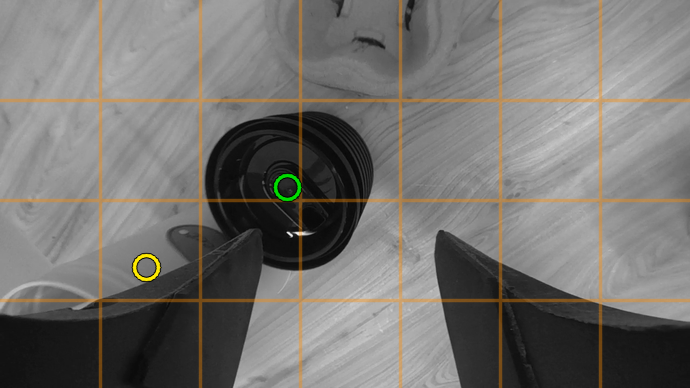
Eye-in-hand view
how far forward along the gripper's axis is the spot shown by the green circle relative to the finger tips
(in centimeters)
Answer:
5
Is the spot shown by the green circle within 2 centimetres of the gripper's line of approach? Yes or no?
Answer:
No.
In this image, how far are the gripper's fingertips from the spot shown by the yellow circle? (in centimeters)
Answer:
11
